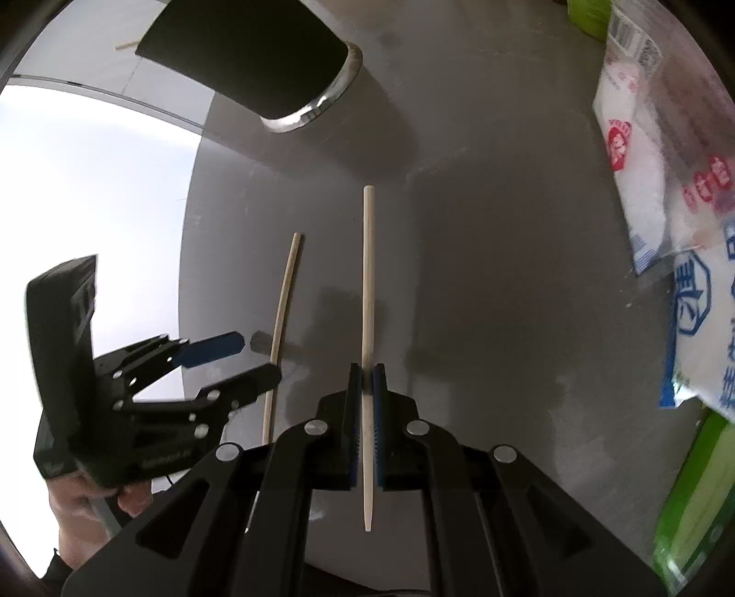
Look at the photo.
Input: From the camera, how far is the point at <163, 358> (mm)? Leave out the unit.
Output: 150
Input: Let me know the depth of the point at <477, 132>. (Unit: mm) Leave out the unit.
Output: 120
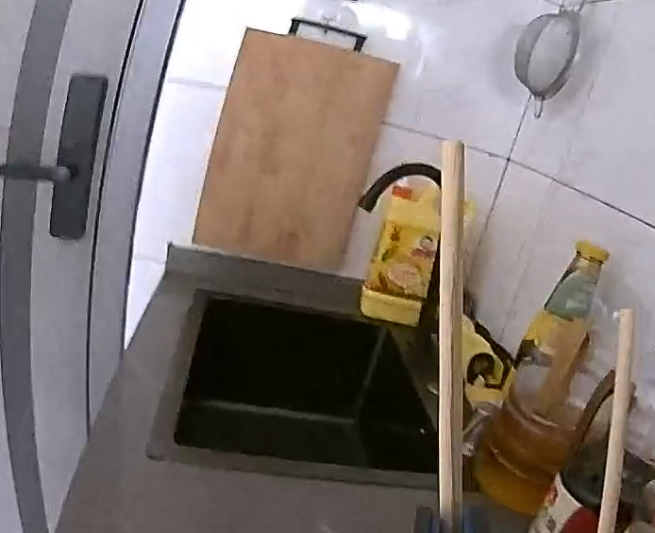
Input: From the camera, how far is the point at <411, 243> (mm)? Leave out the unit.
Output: 949
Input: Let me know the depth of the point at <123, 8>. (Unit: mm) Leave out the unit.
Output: 867
